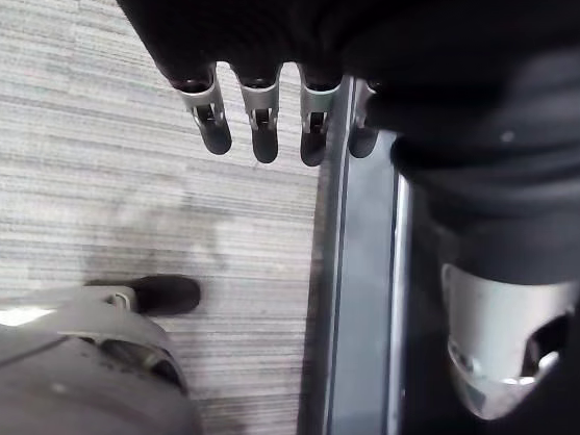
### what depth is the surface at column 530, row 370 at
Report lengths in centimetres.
About 8.7 cm.

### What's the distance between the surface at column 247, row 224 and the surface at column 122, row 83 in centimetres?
About 32.4 cm.

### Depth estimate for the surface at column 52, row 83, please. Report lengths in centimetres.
About 54.9 cm.

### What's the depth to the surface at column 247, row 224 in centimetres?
About 60.1 cm.

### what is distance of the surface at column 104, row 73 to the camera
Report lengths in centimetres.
About 57.2 cm.

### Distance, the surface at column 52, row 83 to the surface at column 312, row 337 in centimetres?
About 63.4 cm.

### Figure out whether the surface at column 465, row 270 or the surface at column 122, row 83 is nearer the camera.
The surface at column 465, row 270.

